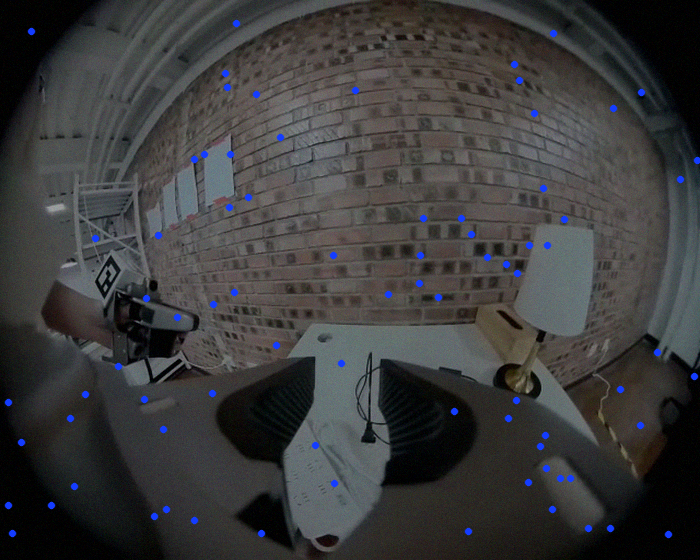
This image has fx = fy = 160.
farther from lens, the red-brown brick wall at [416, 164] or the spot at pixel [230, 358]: spot at pixel [230, 358]
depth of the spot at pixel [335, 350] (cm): 51.8
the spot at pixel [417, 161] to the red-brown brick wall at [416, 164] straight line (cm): 1.2
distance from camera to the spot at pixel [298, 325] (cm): 71.4
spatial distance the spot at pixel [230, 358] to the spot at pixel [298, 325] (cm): 74.2
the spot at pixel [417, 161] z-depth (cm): 43.8
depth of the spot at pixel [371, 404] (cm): 32.1
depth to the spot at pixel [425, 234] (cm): 50.4
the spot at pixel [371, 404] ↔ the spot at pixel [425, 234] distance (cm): 50.9
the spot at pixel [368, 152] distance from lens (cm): 45.7
